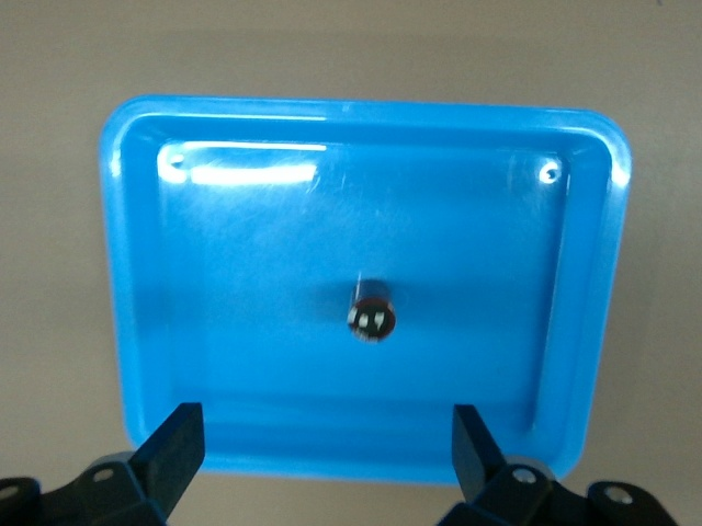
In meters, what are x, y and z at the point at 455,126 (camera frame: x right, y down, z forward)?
(0.061, -0.086, 0.257)

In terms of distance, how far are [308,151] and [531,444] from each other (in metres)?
0.274

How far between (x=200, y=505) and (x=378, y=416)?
172 mm

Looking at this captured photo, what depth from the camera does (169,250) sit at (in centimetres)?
30.8

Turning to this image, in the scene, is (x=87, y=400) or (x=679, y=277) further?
(x=87, y=400)

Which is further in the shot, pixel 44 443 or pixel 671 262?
pixel 44 443

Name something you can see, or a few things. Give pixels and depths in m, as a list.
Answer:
- capacitor [371, 311]: 0.268 m

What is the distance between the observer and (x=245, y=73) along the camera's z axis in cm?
28.2

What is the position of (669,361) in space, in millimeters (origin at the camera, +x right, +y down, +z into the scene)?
(240, 71, 320)

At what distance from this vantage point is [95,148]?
0.294m

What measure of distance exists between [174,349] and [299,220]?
0.139 meters

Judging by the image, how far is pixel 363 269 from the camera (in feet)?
1.013

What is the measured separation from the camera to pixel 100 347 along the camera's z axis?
1.070 ft

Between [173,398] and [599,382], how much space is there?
330mm

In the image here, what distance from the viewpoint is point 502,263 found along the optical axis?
30.5cm

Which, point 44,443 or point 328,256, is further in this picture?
point 44,443

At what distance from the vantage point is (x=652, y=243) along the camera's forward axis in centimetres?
30.1

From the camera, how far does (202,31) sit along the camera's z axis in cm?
27.7
